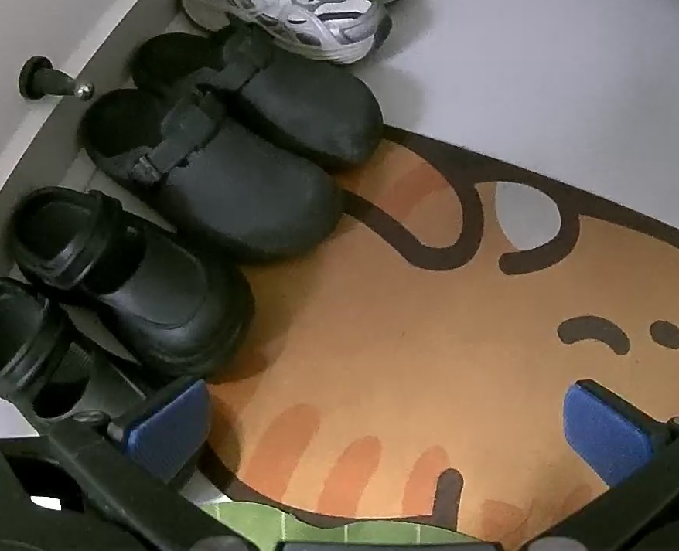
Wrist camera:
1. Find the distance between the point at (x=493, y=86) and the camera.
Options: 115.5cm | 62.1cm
62.1cm
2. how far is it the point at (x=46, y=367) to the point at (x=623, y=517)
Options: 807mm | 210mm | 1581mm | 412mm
412mm
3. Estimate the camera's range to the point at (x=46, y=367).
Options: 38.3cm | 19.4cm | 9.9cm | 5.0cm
38.3cm
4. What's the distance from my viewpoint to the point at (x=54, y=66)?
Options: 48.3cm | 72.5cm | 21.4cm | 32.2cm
48.3cm
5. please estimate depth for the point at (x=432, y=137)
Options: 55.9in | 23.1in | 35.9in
23.1in
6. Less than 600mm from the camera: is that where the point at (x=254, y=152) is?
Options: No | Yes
Yes
